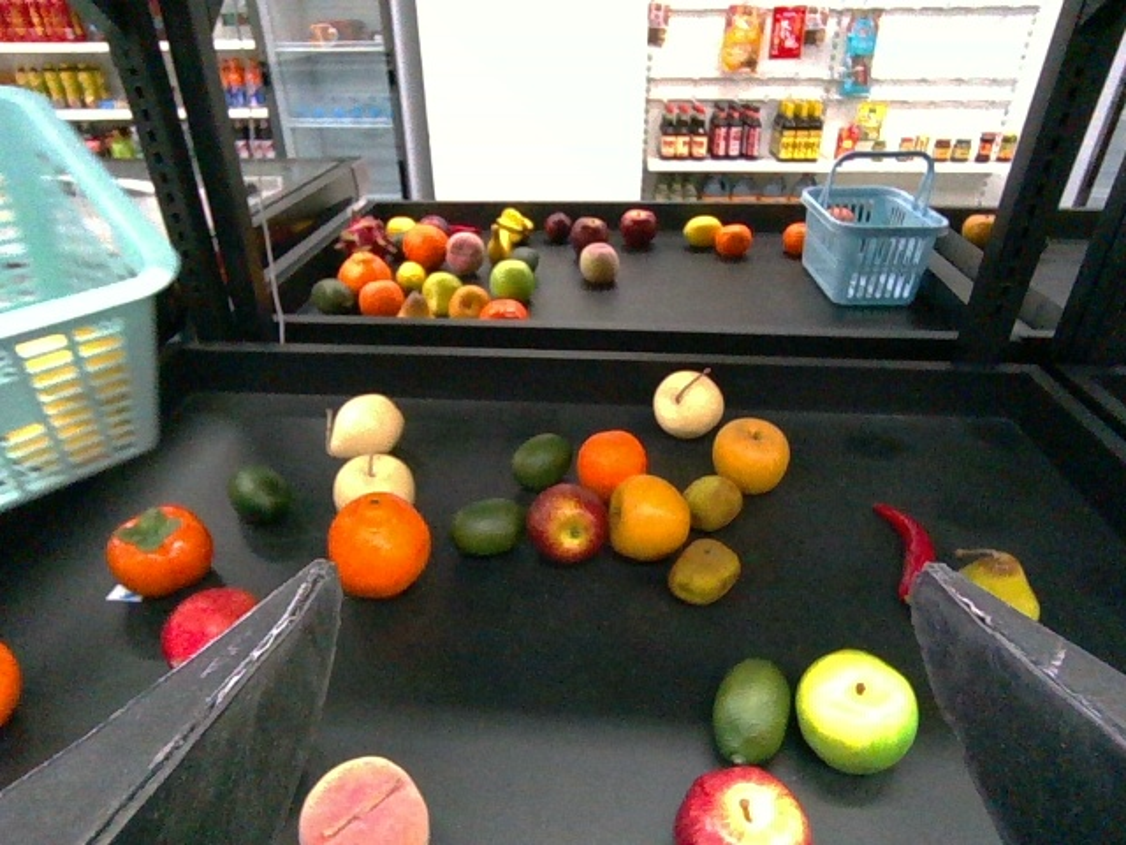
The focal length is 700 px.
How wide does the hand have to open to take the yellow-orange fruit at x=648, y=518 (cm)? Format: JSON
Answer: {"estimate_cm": 8.3}
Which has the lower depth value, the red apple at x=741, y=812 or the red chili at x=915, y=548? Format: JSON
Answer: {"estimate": "red apple"}
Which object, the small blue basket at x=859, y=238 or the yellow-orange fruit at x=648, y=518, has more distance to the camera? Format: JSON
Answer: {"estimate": "small blue basket"}
